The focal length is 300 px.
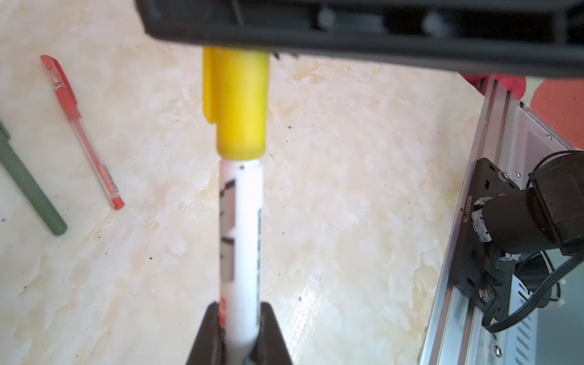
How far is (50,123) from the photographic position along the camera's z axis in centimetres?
22.3

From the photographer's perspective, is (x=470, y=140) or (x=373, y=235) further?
(x=470, y=140)

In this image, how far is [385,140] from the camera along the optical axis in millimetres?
416

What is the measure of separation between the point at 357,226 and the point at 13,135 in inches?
13.12

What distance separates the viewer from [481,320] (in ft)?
1.274

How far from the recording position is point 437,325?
357mm

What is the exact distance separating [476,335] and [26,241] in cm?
43.4

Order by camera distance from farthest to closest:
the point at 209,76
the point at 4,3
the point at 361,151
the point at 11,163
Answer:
1. the point at 361,151
2. the point at 4,3
3. the point at 11,163
4. the point at 209,76

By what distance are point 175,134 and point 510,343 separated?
0.413m

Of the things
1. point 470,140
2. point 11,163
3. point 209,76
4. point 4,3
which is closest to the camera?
point 209,76

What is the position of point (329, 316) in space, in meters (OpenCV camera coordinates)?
(0.030, 0.111, 0.299)

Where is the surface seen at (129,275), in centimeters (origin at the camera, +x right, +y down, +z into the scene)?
(-12.6, 6.7, 22.5)

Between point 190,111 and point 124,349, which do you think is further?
point 190,111

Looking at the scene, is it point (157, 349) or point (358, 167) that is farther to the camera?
point (358, 167)

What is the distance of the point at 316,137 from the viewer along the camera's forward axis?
0.362m

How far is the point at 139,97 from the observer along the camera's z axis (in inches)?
10.59

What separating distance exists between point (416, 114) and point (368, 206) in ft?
0.593

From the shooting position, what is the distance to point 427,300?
0.361m

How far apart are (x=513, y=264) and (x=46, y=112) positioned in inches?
21.16

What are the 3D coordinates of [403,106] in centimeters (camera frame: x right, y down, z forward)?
(15.6, -10.6, 46.1)

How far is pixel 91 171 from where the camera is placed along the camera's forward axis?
230 millimetres

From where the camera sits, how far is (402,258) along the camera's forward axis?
1.194 ft

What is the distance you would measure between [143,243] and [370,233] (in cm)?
23.4
